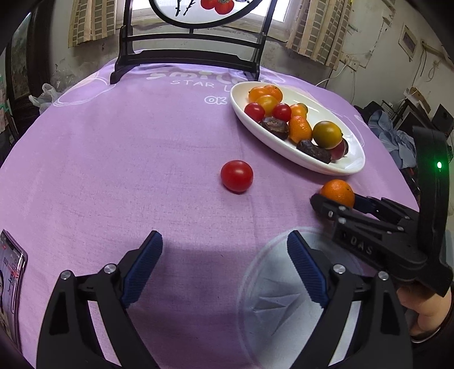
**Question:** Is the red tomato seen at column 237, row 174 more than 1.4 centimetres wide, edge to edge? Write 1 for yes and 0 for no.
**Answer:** 1

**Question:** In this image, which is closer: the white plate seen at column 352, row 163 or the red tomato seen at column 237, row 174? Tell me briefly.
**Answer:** That would be the red tomato.

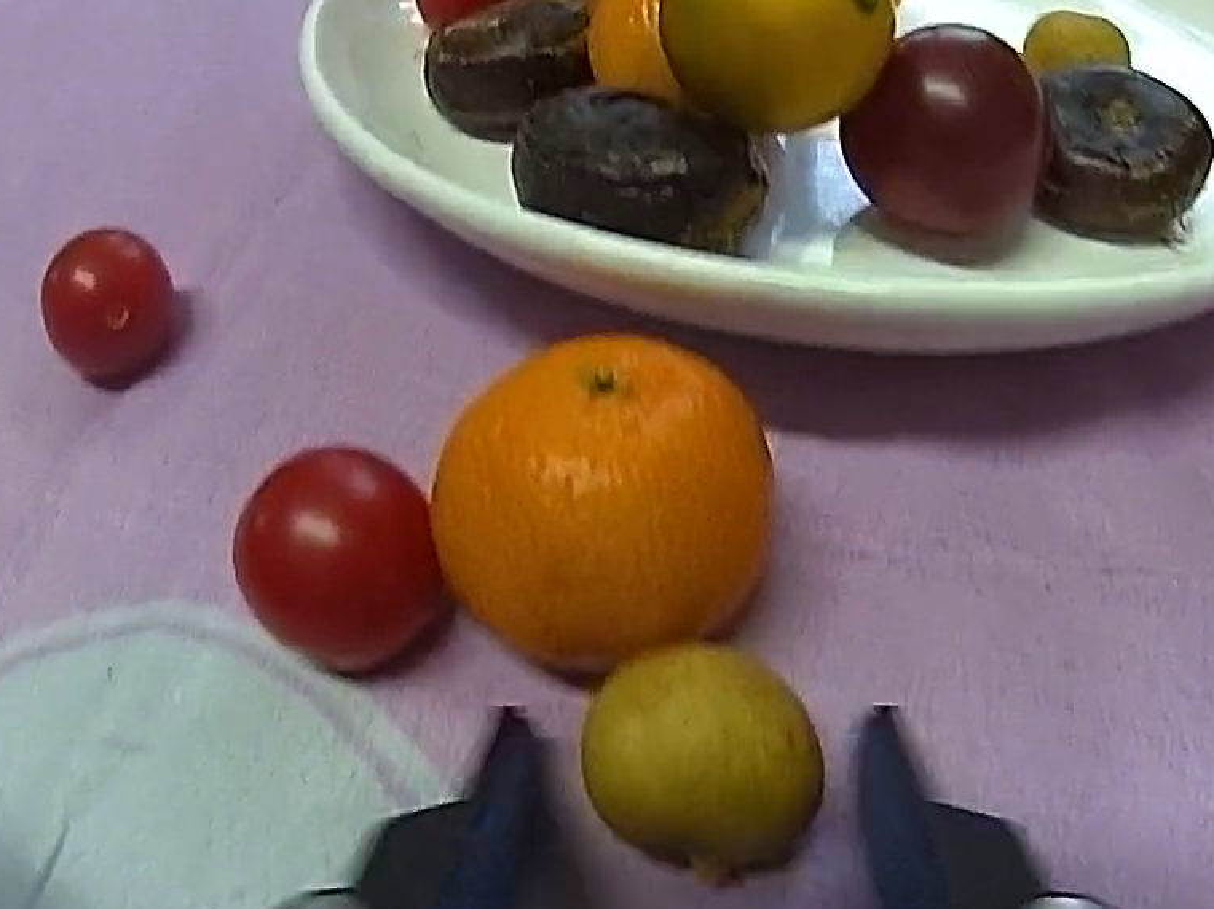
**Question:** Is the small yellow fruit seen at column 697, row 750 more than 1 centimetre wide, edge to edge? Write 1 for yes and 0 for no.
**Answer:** 1

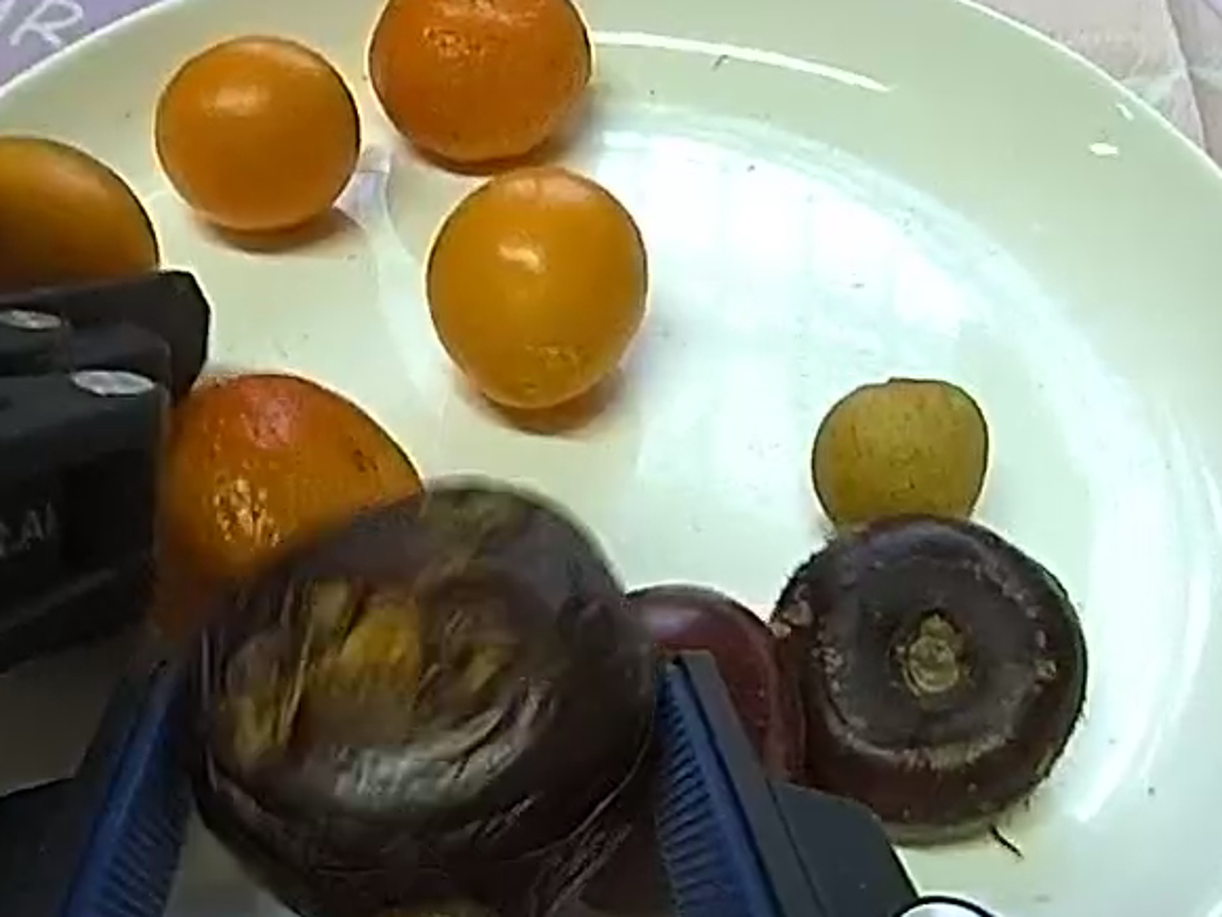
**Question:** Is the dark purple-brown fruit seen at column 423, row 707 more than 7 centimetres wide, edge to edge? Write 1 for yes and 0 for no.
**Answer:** 0

